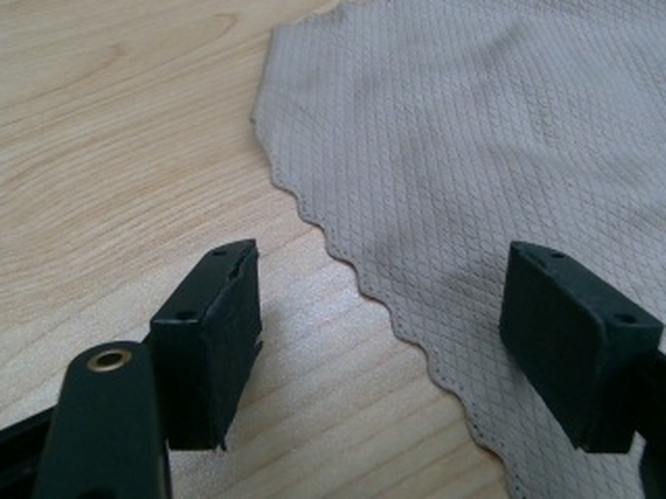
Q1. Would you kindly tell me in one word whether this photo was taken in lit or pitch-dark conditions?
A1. Lit

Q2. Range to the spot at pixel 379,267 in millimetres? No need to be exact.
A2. 115 millimetres.

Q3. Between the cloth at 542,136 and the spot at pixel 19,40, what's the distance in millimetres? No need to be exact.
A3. 184 millimetres.

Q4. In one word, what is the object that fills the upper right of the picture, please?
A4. Cloth

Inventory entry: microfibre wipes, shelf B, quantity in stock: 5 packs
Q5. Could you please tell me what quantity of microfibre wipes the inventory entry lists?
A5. The entry lists 5 packs of microfibre wipes.

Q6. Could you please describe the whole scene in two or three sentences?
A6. A greyish-beige cloth with a diamond-patterned texture and a scalloped edge lies on a light wood-grain surface. Two dark gripper fingers reach in from the lower left and lower right, with the one on the right in front of the cloth.

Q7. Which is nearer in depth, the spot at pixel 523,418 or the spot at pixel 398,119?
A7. The spot at pixel 523,418.

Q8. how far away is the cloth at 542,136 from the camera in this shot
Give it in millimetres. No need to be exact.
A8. 138 millimetres.

